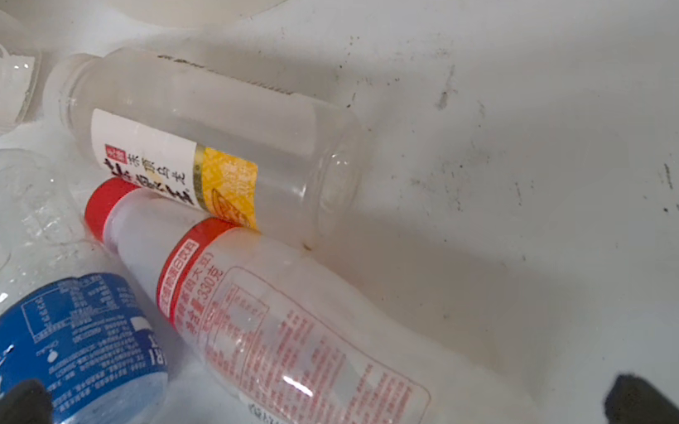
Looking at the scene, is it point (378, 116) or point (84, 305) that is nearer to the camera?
point (84, 305)

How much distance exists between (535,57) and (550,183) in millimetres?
57

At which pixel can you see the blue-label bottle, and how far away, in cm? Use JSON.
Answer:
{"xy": [67, 343], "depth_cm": 21.6}

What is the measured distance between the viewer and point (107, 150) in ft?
0.80

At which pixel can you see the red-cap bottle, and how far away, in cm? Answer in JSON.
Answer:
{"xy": [291, 368], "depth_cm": 19.8}

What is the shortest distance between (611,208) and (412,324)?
0.09m

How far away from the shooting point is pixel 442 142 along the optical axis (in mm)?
259

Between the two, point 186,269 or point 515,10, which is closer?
point 186,269

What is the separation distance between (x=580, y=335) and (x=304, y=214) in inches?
4.60

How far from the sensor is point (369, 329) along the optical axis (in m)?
0.20

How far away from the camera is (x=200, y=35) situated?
300 mm

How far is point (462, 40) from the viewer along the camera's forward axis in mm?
267

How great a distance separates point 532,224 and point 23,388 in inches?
7.93

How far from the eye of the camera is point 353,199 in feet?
0.86

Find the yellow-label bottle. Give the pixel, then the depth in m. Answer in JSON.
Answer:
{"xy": [220, 144], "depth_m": 0.220}

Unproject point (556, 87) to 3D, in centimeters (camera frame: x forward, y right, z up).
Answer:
(25.3, 10.0, 5.5)

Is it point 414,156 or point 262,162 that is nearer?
point 262,162

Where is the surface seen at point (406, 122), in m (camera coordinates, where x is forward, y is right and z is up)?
(0.265, 0.033, 0.042)

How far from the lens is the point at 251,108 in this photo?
0.22 metres

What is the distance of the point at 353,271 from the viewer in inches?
10.10
